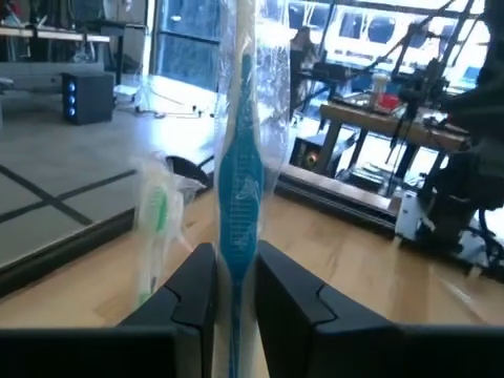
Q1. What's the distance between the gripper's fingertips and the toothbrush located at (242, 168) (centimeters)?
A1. 3.4 centimeters

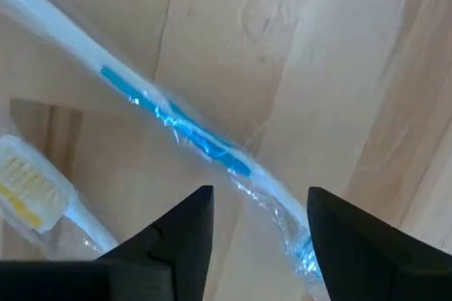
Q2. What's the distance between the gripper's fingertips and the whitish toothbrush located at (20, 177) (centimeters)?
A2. 7.8 centimeters

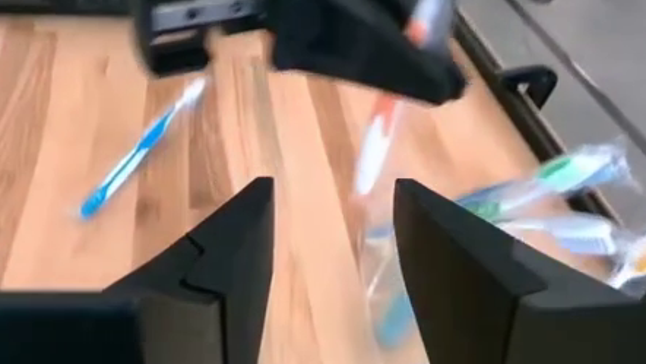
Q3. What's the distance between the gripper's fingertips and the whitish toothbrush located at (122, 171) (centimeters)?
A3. 34.1 centimeters

